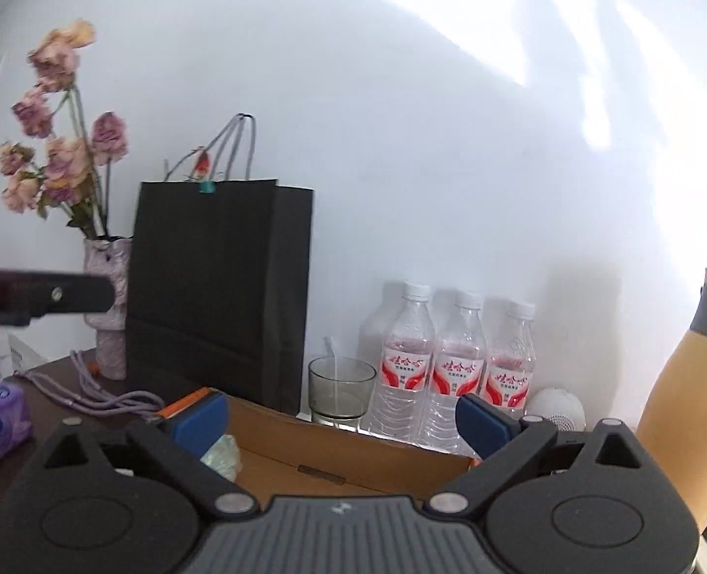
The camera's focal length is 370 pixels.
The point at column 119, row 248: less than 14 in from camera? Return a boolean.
False
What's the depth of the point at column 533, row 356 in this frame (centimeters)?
38.0 cm
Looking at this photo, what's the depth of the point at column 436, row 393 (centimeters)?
39.8 cm
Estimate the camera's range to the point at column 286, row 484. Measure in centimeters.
35.0 cm
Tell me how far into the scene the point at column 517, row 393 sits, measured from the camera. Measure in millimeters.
371 mm
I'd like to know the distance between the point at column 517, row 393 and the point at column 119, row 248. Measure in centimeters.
57.6 cm
